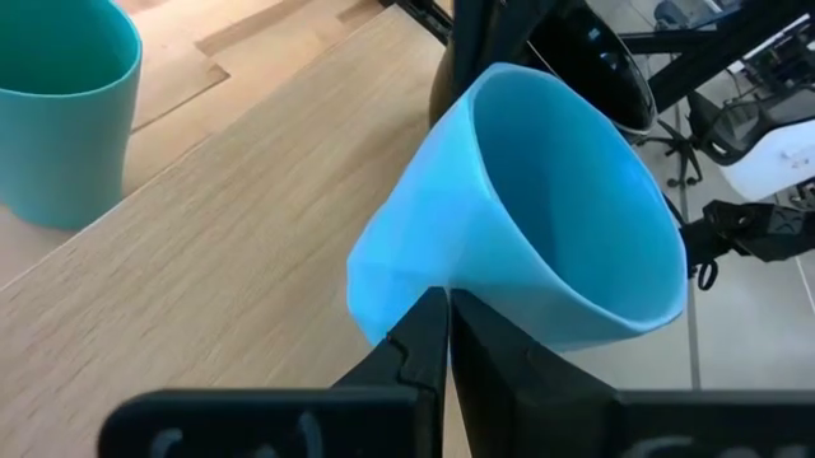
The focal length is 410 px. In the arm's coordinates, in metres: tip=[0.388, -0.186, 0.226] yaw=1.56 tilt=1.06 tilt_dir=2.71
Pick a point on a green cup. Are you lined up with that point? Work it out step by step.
Green cup: at (63, 115)
Going straight down, the gripper lands at: (449, 305)
Offset right in the image ≈ -0.119 m
Offset up in the image ≈ 0.092 m
Image right, in the arm's axes = (cos(yaw), sin(yaw)) = (cos(1.56), sin(1.56)) = (0.011, 1.000)
Image up, in the arm's axes = (-sin(yaw), cos(yaw)) = (-1.000, 0.011)
Move = offset right × image right + offset up × image up = -0.119 × (0.011, 1.000) + 0.092 × (-1.000, 0.011) = (-0.093, -0.118) m
Target = tip + move = (0.388, -0.186) + (-0.093, -0.118) = (0.295, -0.304) m
Length of the move = √((-0.093)² + (-0.118)²) = 0.150 m
Lined up (within 0.02 m)? 0.150 ≥ 0.02, so no
